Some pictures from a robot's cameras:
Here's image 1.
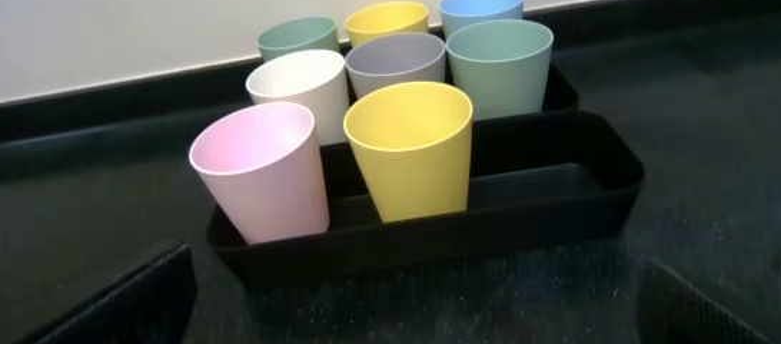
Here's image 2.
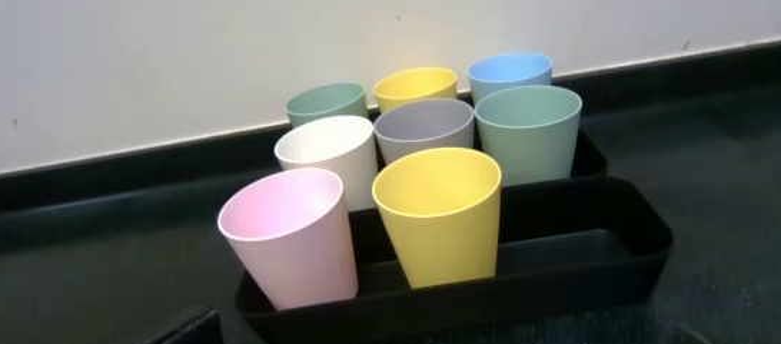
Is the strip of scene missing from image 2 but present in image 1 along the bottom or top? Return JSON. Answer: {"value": "bottom"}
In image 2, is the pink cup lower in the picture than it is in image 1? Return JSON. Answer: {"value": "yes"}
